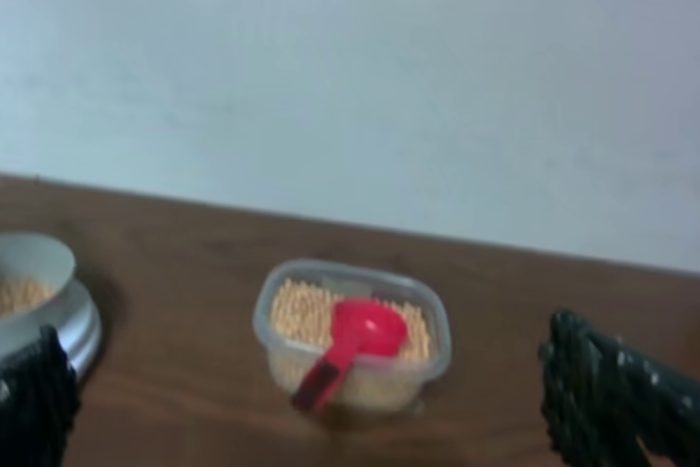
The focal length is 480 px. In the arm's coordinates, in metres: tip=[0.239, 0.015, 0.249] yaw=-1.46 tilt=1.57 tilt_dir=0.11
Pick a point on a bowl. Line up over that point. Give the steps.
Bowl: pixel (21, 254)
Spot straight below the gripper: below the picture
Error right in the picture ≈ -0.232 m
Error up in the picture ≈ 0.295 m
Picture right, in the arm's axes = (cos(yaw), sin(yaw)) = (cos(-1.46), sin(-1.46)) = (0.111, -0.994)
Picture up, in the arm's axes = (-sin(yaw), cos(yaw)) = (0.994, 0.111)
Move = error right × picture right + error up × picture up = -0.232 × (0.111, -0.994) + 0.295 × (0.994, 0.111) = (0.267, 0.263) m
Target = tip + move = (0.239, 0.015) + (0.267, 0.263) = (0.506, 0.278) m
Length of the move = √(0.267² + 0.263²) = 0.375 m
Lined up to begin with (within 0.02 m)? 0.375 ≥ 0.02, so no
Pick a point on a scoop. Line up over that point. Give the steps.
Scoop: pixel (367, 326)
Spot straight below the gripper: below the picture
Error right in the picture ≈ 0.075 m
Error up in the picture ≈ 0.242 m
Picture right, in the arm's axes = (cos(yaw), sin(yaw)) = (cos(-1.46), sin(-1.46)) = (0.111, -0.994)
Picture up, in the arm's axes = (-sin(yaw), cos(yaw)) = (0.994, 0.111)
Move = error right × picture right + error up × picture up = 0.075 × (0.111, -0.994) + 0.242 × (0.994, 0.111) = (0.249, -0.048) m
Target = tip + move = (0.239, 0.015) + (0.249, -0.048) = (0.488, -0.033) m
Length of the move = √(0.249² + (-0.048)²) = 0.254 m
Lined up to begin with (within 0.02 m)? 0.254 ≥ 0.02, so no
